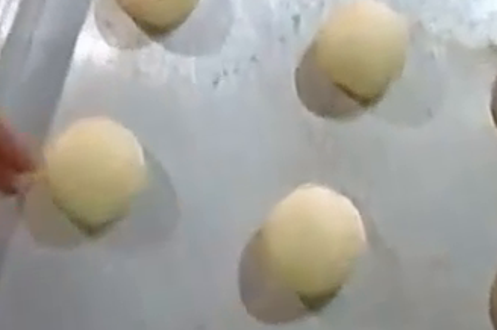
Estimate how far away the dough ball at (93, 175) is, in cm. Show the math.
Edges: (93, 117), (93, 233)
Physical span: about 6.9 cm
Apparent span = 233 - 117 = 116 px
Focal length: about 930 px
Depth = focal length * physical span / apparent span = 930 * 6.9 / 116 = 55.3 cm
